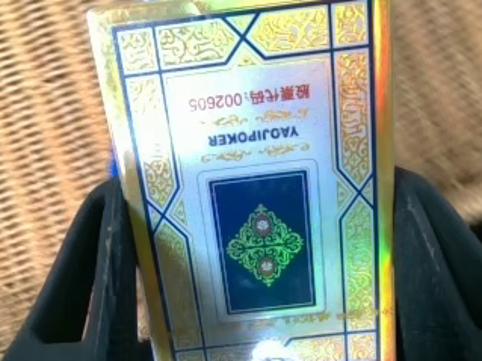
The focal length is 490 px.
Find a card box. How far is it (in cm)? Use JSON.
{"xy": [257, 191], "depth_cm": 10.6}
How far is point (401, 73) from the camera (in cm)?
24.6
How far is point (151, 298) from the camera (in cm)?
11.5
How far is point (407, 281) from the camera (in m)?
0.10
